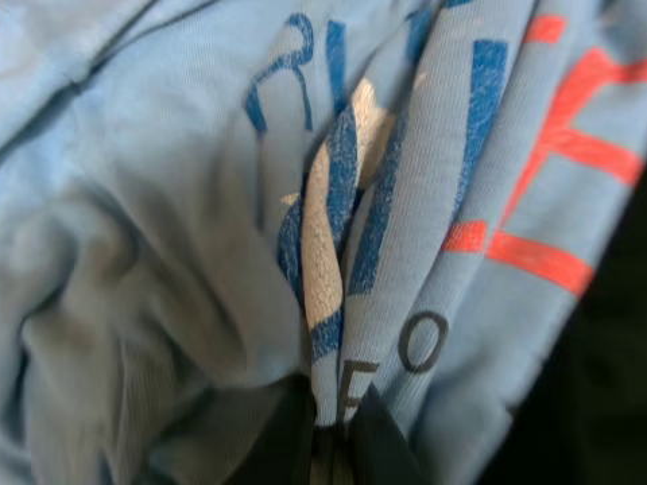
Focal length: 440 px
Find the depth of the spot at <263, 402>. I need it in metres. About 0.102 m from the camera.
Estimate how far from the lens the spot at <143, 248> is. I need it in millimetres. The depth is 120 mm.
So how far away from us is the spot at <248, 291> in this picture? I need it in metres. About 0.106 m from the camera.
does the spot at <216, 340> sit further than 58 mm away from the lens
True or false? true
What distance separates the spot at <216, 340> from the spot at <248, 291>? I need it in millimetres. Straight line: 15 mm.
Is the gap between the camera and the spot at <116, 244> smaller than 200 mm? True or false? true
